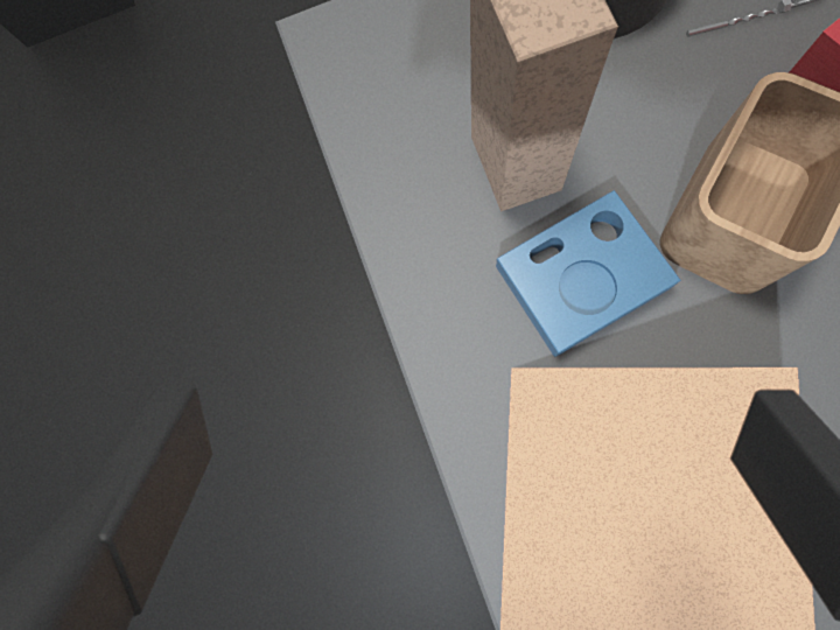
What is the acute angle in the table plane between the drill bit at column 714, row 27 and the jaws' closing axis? 13 degrees
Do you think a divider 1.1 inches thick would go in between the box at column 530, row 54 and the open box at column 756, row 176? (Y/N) Y
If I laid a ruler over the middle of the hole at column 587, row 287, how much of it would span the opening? 1.1 inches
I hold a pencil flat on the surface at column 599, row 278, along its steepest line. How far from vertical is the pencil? 90 degrees
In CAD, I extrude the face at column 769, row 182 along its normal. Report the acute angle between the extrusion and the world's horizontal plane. 90 degrees
